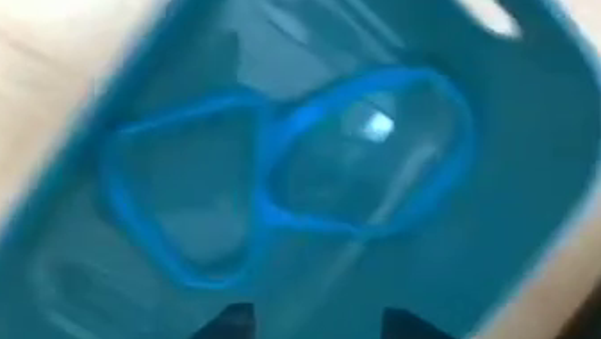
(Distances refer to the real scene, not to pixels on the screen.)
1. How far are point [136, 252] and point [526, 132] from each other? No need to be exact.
12 cm
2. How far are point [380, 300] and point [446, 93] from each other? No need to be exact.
6 cm
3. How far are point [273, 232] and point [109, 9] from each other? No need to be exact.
8 cm
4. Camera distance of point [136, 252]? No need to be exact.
17 cm
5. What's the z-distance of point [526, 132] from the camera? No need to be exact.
15 cm
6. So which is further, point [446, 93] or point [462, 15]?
point [446, 93]
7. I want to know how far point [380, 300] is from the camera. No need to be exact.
17 cm
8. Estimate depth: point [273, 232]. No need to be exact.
18 cm
